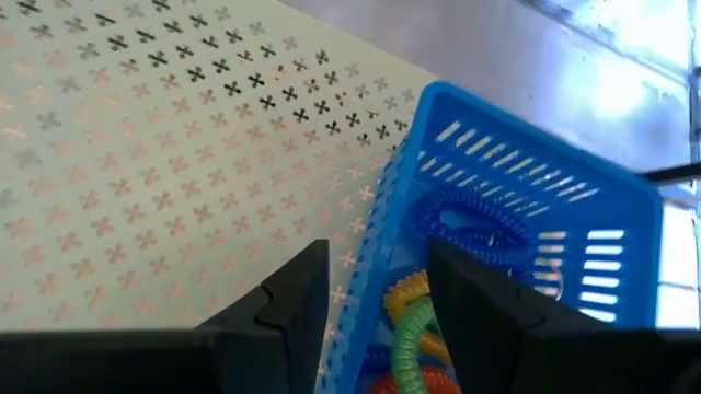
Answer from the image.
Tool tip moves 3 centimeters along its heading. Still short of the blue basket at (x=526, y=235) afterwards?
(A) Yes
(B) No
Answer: (A) Yes
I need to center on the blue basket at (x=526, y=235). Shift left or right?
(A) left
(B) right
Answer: (B) right
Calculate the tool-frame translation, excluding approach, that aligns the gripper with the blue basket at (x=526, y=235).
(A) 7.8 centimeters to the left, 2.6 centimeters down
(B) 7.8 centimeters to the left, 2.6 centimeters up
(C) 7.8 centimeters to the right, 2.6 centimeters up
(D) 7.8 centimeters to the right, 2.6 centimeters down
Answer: (D) 7.8 centimeters to the right, 2.6 centimeters down
